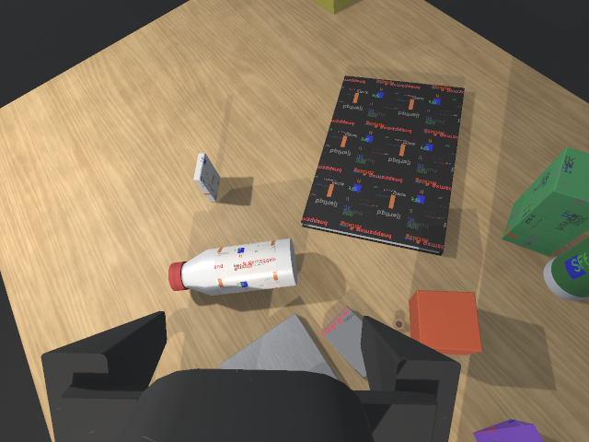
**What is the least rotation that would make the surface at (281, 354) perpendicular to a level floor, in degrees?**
90

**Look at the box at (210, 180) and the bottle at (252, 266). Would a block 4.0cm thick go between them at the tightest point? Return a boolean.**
True

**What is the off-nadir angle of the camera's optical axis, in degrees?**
26

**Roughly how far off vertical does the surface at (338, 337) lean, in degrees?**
90

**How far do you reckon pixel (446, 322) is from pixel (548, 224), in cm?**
12.8

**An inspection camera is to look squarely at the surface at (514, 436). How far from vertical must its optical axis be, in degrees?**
50

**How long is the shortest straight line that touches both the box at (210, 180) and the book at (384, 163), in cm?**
11.3

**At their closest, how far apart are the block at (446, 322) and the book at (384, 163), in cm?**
4.9

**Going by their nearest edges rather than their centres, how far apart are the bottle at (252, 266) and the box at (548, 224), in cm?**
21.6

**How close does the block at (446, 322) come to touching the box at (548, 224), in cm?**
8.4

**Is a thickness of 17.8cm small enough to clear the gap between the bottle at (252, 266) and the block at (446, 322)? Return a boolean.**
False

